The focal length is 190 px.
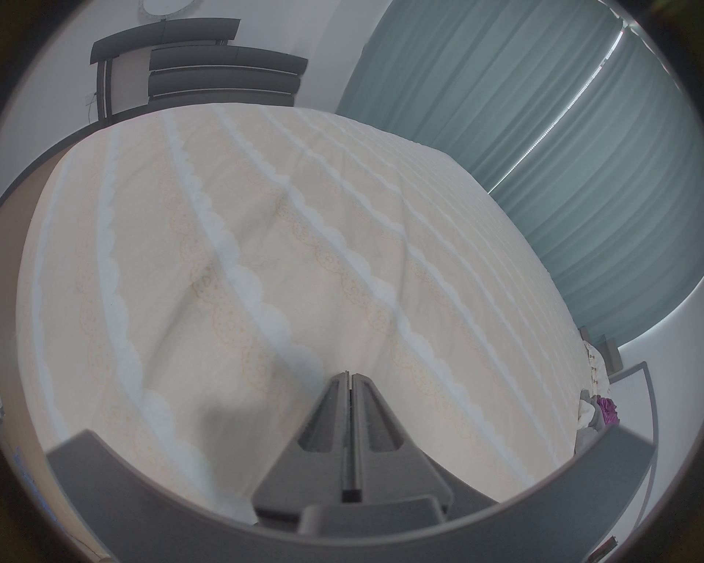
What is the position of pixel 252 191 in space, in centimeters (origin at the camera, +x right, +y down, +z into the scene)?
(-8.5, -7.7, 14.3)

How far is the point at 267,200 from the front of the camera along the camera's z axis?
14.4 cm

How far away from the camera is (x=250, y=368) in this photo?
8.4cm

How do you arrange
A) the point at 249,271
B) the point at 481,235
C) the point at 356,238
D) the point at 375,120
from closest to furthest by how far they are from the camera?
the point at 249,271
the point at 356,238
the point at 481,235
the point at 375,120

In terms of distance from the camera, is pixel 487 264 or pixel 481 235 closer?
pixel 487 264

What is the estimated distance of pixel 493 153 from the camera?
0.948 metres

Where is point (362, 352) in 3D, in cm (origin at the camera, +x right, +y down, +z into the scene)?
(0.7, 4.4, 11.4)

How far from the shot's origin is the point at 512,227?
71.0cm

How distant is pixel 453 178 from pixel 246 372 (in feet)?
2.427

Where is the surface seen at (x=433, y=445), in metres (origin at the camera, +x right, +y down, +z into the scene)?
(0.057, 0.113, 0.099)

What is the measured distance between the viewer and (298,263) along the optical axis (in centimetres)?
12.7

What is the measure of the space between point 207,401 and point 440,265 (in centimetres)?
23.1

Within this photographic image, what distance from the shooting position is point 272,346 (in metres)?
0.095

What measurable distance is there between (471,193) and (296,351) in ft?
2.413

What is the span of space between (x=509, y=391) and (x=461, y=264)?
168 mm

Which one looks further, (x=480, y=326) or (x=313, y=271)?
(x=480, y=326)

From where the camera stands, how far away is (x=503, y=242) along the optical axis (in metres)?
0.439

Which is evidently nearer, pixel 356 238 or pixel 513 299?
pixel 356 238

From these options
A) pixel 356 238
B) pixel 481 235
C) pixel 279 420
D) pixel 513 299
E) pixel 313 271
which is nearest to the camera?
pixel 279 420

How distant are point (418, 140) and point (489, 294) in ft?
5.216

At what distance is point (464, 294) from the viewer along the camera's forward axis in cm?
19.9

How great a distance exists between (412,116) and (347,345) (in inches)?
72.24

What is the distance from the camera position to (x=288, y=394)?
86 millimetres
